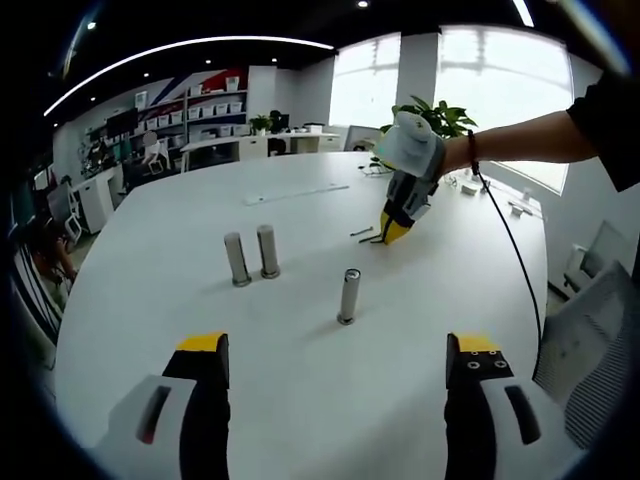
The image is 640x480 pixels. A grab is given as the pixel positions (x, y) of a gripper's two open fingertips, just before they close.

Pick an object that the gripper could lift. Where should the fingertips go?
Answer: [[250, 253], [284, 249]]

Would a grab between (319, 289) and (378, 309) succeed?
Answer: Yes

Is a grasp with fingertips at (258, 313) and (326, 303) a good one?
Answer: No

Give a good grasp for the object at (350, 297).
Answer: [[330, 294], [367, 300]]

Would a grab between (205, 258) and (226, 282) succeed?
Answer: No

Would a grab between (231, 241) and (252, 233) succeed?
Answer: No

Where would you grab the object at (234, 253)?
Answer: [[227, 266], [244, 251]]

